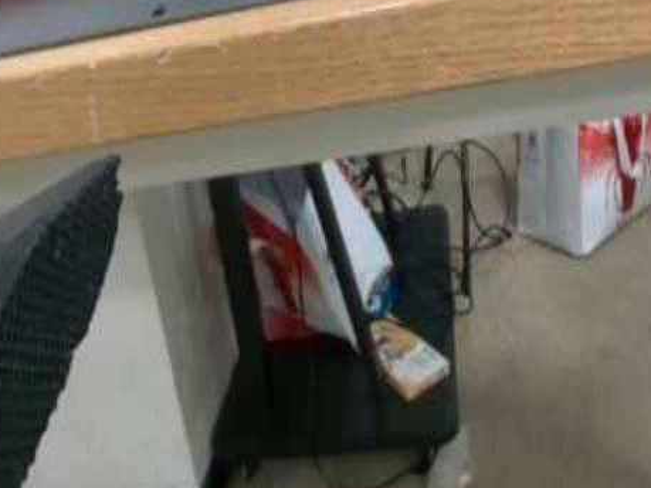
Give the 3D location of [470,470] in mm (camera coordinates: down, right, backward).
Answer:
(280, 245, -1170)

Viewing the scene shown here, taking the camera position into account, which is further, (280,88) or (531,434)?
(531,434)

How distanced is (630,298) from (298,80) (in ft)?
4.513

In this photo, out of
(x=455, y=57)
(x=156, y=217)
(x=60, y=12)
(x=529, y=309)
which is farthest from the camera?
(x=529, y=309)

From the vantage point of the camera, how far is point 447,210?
1.732 metres

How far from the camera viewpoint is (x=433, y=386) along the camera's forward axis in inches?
47.93

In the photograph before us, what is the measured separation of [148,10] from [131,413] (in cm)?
98.2

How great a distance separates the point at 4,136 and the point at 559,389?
3.877ft

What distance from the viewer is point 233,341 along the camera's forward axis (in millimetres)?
1356

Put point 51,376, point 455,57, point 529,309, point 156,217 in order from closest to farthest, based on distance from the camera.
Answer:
point 51,376 < point 455,57 < point 156,217 < point 529,309

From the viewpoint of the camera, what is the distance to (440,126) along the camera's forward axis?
0.219 m

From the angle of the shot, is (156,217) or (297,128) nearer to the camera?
(297,128)

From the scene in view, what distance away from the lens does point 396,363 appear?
1252 millimetres

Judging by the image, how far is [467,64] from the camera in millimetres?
197

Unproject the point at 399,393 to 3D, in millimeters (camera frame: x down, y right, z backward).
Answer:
(194, 133, -1224)

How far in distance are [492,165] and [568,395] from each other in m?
0.796

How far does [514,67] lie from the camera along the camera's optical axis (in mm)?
195

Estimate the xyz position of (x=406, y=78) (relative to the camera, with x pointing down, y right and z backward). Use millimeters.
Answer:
(-37, 25, -202)

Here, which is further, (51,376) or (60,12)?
(60,12)

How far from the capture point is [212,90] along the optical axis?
0.215 metres

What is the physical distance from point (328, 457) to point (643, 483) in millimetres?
516

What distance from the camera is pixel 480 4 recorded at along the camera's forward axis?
191 mm

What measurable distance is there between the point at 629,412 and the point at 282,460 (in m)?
0.597
